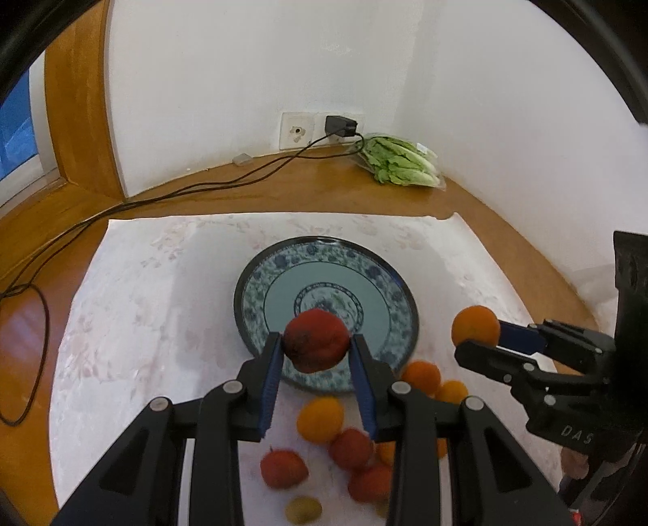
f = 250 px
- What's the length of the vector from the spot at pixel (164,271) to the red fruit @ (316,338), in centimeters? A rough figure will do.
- 21 cm
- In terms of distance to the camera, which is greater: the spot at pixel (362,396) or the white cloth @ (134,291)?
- the white cloth @ (134,291)
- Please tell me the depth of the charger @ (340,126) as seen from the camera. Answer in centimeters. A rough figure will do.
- 48 cm
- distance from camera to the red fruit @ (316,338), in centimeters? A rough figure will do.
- 11 cm
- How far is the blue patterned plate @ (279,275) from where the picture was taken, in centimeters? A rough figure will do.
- 25 cm
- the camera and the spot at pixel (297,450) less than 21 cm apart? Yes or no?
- yes
